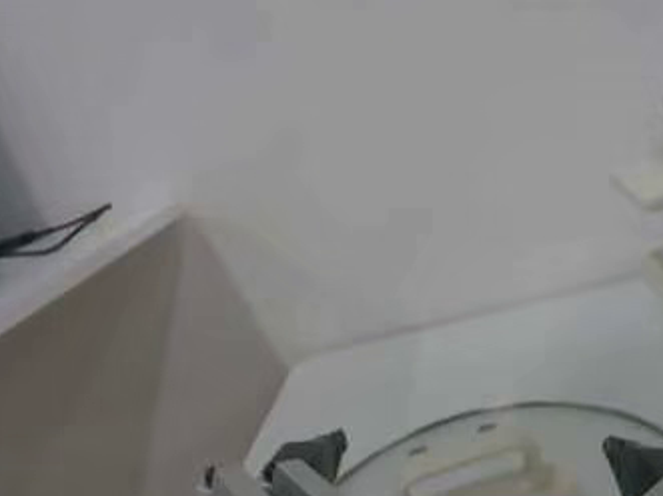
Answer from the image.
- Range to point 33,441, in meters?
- approx. 0.878 meters
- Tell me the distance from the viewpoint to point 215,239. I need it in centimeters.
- approx. 74.6 centimeters
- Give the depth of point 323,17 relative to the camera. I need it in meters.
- approx. 0.650 meters
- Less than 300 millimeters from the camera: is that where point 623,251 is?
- no
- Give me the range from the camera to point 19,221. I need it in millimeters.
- approx. 789 millimeters
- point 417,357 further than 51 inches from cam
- no
